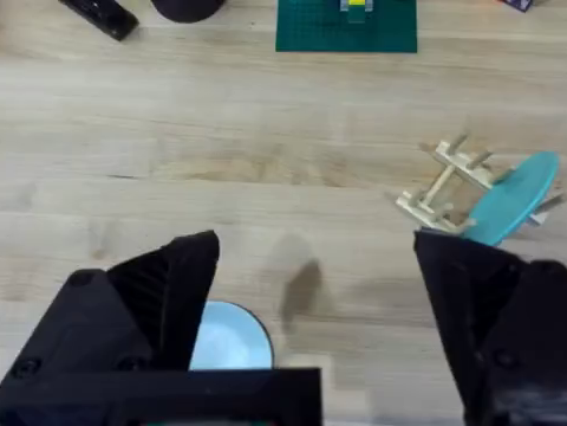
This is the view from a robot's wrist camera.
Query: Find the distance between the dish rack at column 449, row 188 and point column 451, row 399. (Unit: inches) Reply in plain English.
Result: The dish rack at column 449, row 188 and point column 451, row 399 are 8.0 inches apart.
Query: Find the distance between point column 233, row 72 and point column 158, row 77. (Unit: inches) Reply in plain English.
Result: Point column 233, row 72 and point column 158, row 77 are 3.3 inches apart.
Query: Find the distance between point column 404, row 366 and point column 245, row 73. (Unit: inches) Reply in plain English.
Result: Point column 404, row 366 and point column 245, row 73 are 13.8 inches apart.
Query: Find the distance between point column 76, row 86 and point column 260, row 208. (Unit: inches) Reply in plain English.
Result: Point column 76, row 86 and point column 260, row 208 are 10.2 inches apart.
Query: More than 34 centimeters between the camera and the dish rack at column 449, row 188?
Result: Yes.
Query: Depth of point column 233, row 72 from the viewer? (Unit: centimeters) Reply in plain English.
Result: Looking through the camera, point column 233, row 72 is about 49.0 centimeters away.
